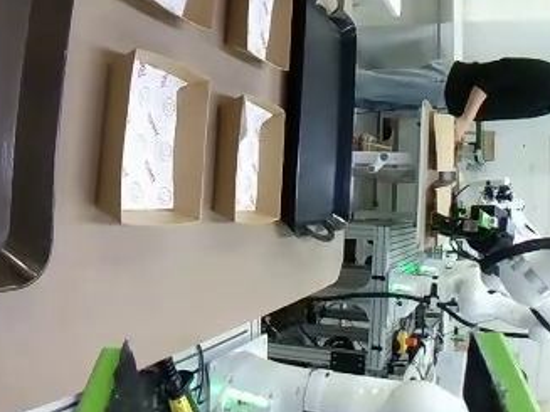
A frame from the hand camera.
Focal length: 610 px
Tell me the distance from the camera to the spot at pixel x=17, y=374. Reply in plain English. 41.0 cm, roughly.
From the camera's point of view, which is nearer: the spot at pixel x=493, y=5 or the spot at pixel x=401, y=237? Reply in plain English. The spot at pixel x=401, y=237 is the nearer one.
Kindly provide the distance between the spot at pixel x=17, y=374 and the spot at pixel x=401, y=237. Reply in plain English. Roughly 231.3 cm.
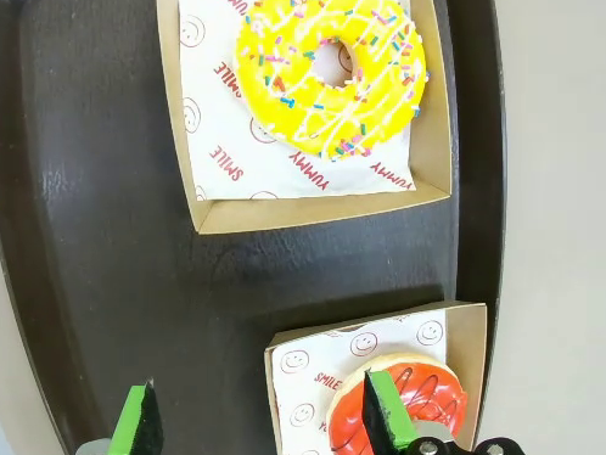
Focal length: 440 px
Tell me the distance from the camera to the yellow donut at x=331, y=60. Reply in plain English. 21.7 cm, roughly.
From the camera's point of view, which is nearer: the spot at pixel x=9, y=197 or the red donut at x=432, y=393? Reply in plain English. The spot at pixel x=9, y=197 is the nearer one.
Kindly provide the distance between the red donut at x=432, y=393 and the yellow donut at x=331, y=60. Reply in plain English. Roughly 19.8 cm.
